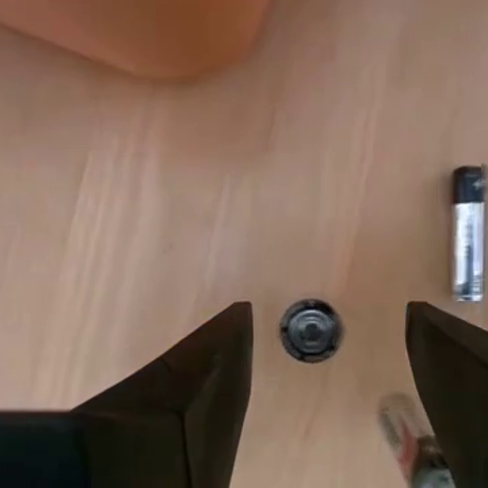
Tell me the sideways offset of the upright battery at pixel x=311, y=330 relative to the end effector. 0.5 cm to the left
